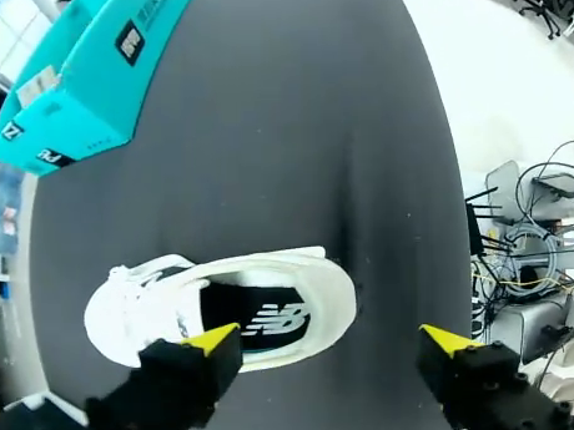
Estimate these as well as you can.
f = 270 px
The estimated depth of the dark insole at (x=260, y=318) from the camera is 199 millimeters.
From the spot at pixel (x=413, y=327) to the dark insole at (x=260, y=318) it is 153 millimeters.
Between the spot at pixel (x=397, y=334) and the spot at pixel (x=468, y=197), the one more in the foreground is the spot at pixel (x=397, y=334).
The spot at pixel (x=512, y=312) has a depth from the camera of 607 millimeters.
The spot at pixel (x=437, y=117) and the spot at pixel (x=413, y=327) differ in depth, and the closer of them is the spot at pixel (x=413, y=327).
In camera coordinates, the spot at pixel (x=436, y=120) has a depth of 266 millimeters.
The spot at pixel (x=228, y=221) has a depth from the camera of 267 millimeters.
